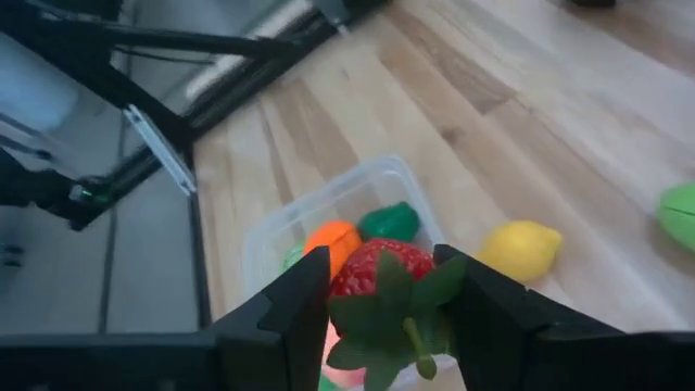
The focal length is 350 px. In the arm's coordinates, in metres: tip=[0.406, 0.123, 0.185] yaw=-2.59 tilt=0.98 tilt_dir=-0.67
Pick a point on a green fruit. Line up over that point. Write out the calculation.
Green fruit: at (677, 206)
Going straight down, the gripper lands at: (484, 345)
Error right in the picture ≈ 0.132 m
Error up in the picture ≈ 0.067 m
Picture right, in the arm's axes = (cos(yaw), sin(yaw)) = (cos(-2.59), sin(-2.59)) = (-0.852, -0.524)
Picture up, in the arm's axes = (-sin(yaw), cos(yaw)) = (0.524, -0.852)
Move = error right × picture right + error up × picture up = 0.132 × (-0.852, -0.524) + 0.067 × (0.524, -0.852) = (-0.077, -0.126) m
Target = tip + move = (0.406, 0.123) + (-0.077, -0.126) = (0.329, -0.003) m
Distance to move = √((-0.077)² + (-0.126)²) = 0.148 m
Lined up before moving (within 0.02 m)? 0.148 ≥ 0.02, so no
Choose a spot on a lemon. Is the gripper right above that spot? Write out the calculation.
Lemon: at (522, 243)
Going straight down, the gripper lands at: (484, 345)
Error right in the picture ≈ 0.041 m
Error up in the picture ≈ 0.058 m
Picture right, in the arm's axes = (cos(yaw), sin(yaw)) = (cos(-2.59), sin(-2.59)) = (-0.852, -0.524)
Picture up, in the arm's axes = (-sin(yaw), cos(yaw)) = (0.524, -0.852)
Move = error right × picture right + error up × picture up = 0.041 × (-0.852, -0.524) + 0.058 × (0.524, -0.852) = (-0.005, -0.071) m
Target = tip + move = (0.406, 0.123) + (-0.005, -0.071) = (0.401, 0.052) m
Distance to move = √((-0.005)² + (-0.071)²) = 0.071 m
Lined up (within 0.02 m)? 0.071 ≥ 0.02, so no
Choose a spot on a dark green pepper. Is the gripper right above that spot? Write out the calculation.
Dark green pepper: at (392, 223)
Going straight down, the gripper lands at: (484, 345)
Error right in the picture ≈ -0.049 m
Error up in the picture ≈ 0.091 m
Picture right, in the arm's axes = (cos(yaw), sin(yaw)) = (cos(-2.59), sin(-2.59)) = (-0.852, -0.524)
Picture up, in the arm's axes = (-sin(yaw), cos(yaw)) = (0.524, -0.852)
Move = error right × picture right + error up × picture up = -0.049 × (-0.852, -0.524) + 0.091 × (0.524, -0.852) = (0.089, -0.052) m
Target = tip + move = (0.406, 0.123) + (0.089, -0.052) = (0.495, 0.071) m
Distance to move = √(0.089² + (-0.052)²) = 0.103 m
Lined up (within 0.02 m)? 0.103 ≥ 0.02, so no
